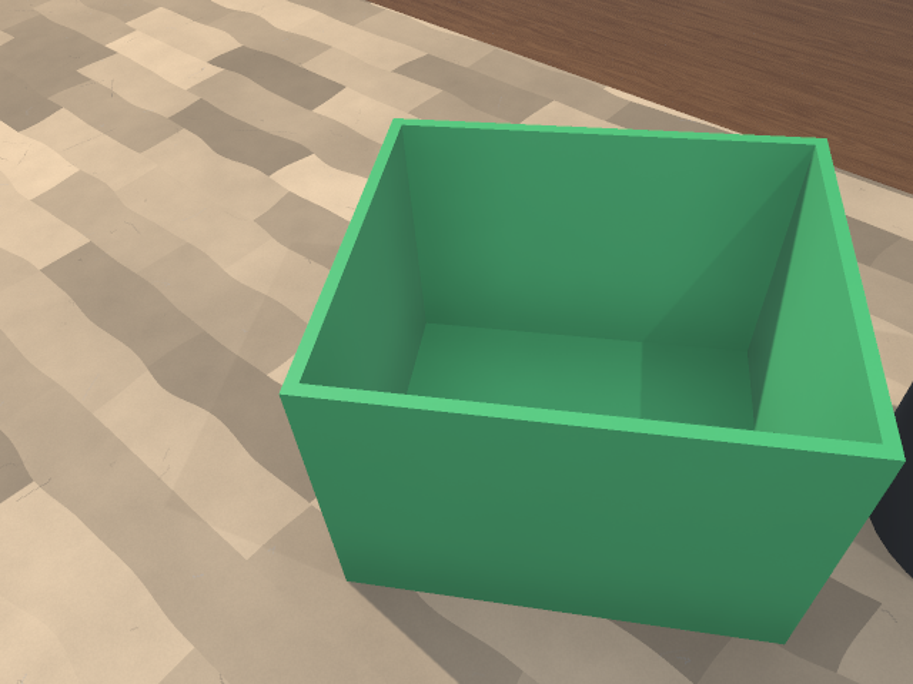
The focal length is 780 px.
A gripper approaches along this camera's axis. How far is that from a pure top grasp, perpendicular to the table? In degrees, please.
42°
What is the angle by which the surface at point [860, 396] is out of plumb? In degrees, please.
0°
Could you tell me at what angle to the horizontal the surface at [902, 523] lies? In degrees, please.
90°
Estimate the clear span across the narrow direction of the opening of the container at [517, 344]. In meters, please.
0.116m
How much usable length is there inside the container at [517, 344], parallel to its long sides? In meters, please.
0.136m
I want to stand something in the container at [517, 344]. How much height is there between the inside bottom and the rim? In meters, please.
0.100m
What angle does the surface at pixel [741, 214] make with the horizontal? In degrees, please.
90°
